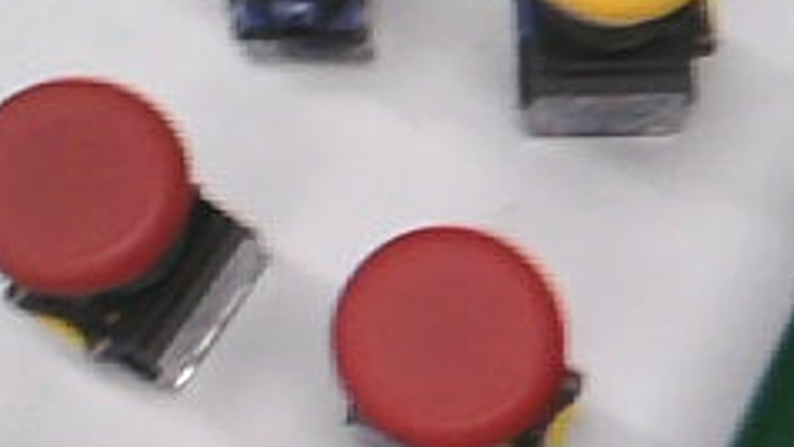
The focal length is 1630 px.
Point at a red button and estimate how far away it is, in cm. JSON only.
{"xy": [452, 331], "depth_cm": 26.3}
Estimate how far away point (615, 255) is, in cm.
34.5
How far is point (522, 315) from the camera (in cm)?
26.4
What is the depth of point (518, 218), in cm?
34.7
